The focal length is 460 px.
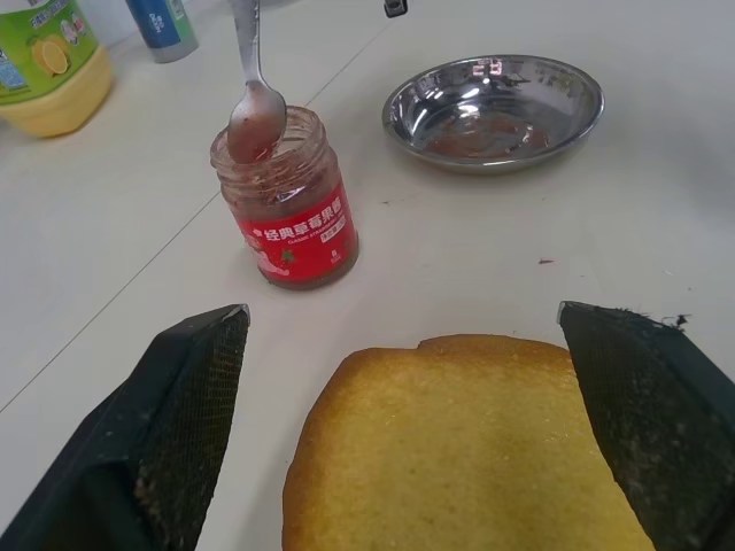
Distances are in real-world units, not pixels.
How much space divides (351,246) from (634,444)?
0.188 metres

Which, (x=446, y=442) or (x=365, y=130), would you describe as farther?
(x=365, y=130)

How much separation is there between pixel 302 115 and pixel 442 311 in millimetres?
116

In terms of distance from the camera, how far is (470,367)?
0.175 m

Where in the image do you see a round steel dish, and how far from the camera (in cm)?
(494, 108), 32.8 cm

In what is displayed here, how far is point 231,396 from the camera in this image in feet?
0.300

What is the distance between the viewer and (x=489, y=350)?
0.589ft

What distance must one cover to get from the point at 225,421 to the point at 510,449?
0.101 metres

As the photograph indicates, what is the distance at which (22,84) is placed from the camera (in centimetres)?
42.3

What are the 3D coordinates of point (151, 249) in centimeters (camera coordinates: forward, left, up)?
(30.5, 14.5, 2.0)

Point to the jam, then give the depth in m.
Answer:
(287, 200), 0.207 m

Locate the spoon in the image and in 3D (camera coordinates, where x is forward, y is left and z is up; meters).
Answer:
(254,96), at (0.196, 0.048, 0.080)

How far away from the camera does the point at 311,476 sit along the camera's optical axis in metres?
0.159

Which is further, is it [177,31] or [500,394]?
[177,31]

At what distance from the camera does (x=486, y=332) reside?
213 mm

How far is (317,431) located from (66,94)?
1.520 feet

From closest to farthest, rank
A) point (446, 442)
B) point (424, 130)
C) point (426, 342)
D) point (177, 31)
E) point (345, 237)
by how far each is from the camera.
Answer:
1. point (446, 442)
2. point (426, 342)
3. point (345, 237)
4. point (424, 130)
5. point (177, 31)

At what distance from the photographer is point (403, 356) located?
0.186m

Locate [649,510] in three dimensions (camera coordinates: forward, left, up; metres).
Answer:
(0.070, -0.045, -0.036)

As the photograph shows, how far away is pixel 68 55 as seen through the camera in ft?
1.487
